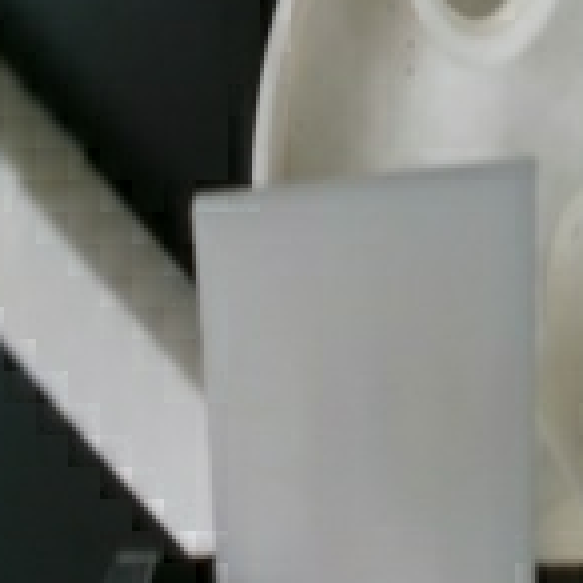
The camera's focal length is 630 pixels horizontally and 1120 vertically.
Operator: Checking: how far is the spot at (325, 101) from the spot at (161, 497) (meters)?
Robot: The distance separating the spot at (325, 101) and the spot at (161, 497) is roughly 0.065 m.
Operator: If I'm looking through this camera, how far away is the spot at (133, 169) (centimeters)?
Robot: In camera coordinates, the spot at (133, 169) has a depth of 17.1 cm.
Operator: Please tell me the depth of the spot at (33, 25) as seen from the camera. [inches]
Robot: Seen from the camera, the spot at (33, 25) lies at a depth of 6.7 in.
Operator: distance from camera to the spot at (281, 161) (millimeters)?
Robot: The distance from the camera to the spot at (281, 161) is 151 mm.
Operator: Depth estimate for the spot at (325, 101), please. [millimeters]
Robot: From where the picture was taken, the spot at (325, 101) is about 155 mm away.
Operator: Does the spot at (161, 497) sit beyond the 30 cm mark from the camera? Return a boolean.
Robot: False
